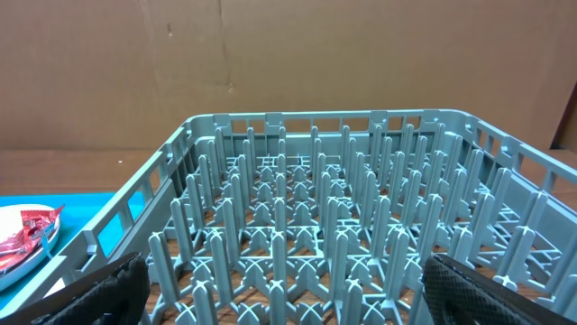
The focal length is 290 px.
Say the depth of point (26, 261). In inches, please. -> I'd estimate 12.5 inches.
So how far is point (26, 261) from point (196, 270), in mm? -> Just about 197 millimeters.
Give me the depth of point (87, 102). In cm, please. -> Point (87, 102) sits about 61.7 centimeters away.
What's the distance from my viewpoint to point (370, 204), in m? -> Estimated at 0.361 meters.
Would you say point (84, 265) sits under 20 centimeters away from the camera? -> no
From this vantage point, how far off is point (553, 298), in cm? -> Somewhere near 28.6 centimeters.
